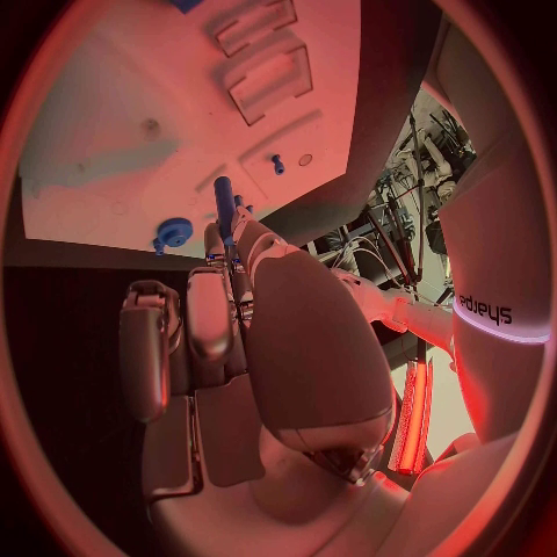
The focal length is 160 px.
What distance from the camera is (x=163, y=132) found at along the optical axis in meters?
0.098

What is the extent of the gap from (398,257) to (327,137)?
0.626 meters

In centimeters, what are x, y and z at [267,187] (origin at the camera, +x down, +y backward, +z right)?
(-11.9, -24.2, -1.1)

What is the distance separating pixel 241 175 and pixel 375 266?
1526mm

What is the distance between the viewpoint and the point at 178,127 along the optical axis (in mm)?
102

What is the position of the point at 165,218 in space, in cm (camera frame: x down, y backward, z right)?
(-7.2, -19.8, -16.7)

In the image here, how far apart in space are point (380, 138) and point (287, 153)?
195 mm

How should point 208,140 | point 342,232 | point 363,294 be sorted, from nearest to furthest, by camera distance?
point 208,140 → point 363,294 → point 342,232

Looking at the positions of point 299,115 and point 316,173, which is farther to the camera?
point 316,173

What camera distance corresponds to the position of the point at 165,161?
0.125 m

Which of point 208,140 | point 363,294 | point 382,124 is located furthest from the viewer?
point 363,294

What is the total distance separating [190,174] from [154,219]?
0.291 ft

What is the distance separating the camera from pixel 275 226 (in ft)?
1.328

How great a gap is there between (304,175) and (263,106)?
0.156 metres

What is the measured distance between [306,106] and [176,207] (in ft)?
0.660

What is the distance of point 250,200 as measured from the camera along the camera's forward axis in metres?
0.253

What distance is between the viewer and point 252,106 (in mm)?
102

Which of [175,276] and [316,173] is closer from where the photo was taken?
[316,173]

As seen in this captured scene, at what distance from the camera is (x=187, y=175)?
157 millimetres

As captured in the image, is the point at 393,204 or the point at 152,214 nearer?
the point at 152,214

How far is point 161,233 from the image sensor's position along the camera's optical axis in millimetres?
207

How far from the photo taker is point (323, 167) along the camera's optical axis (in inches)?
9.68

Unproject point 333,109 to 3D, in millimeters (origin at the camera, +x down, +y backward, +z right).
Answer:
(-166, -141, 74)
